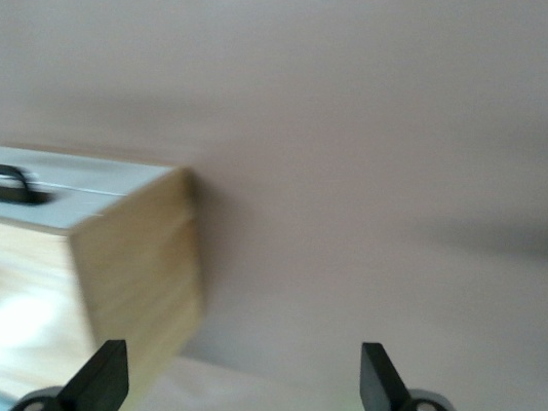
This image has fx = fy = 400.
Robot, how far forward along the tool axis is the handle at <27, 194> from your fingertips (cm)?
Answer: 25.2
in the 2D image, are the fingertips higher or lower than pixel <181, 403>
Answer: higher
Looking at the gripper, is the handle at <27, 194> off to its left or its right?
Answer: left
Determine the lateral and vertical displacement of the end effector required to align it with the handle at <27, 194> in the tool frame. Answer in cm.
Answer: left: 24.2, then up: 4.3
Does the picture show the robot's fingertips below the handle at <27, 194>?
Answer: yes
